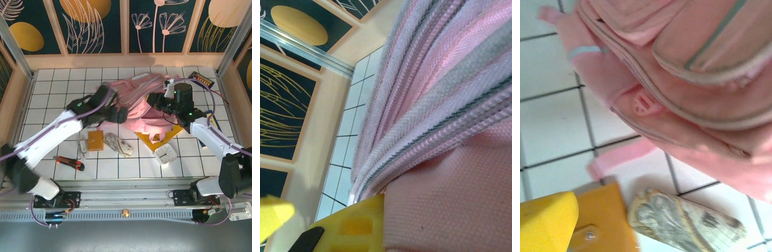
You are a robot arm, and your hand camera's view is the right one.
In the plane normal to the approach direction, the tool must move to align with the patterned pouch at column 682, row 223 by 6 mm right and 150 mm down.
